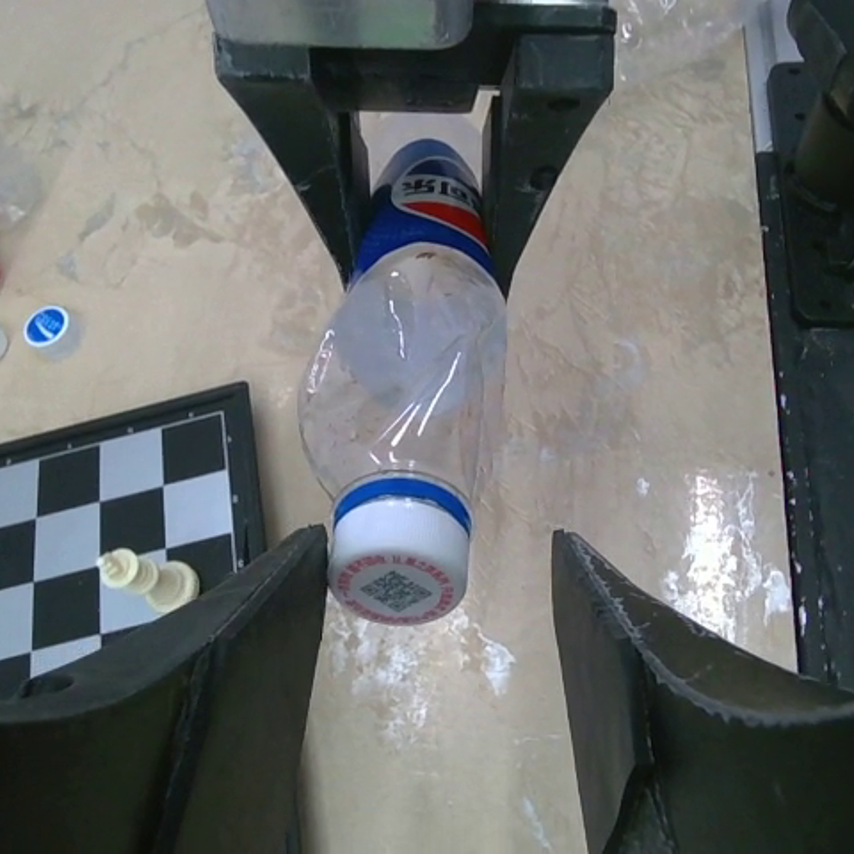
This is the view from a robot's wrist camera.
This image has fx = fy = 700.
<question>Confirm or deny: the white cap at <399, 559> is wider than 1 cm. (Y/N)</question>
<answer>Y</answer>
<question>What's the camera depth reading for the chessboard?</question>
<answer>36.7 cm</answer>
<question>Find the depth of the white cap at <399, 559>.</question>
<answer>13.5 cm</answer>
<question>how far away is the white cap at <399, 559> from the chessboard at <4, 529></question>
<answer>33.3 cm</answer>
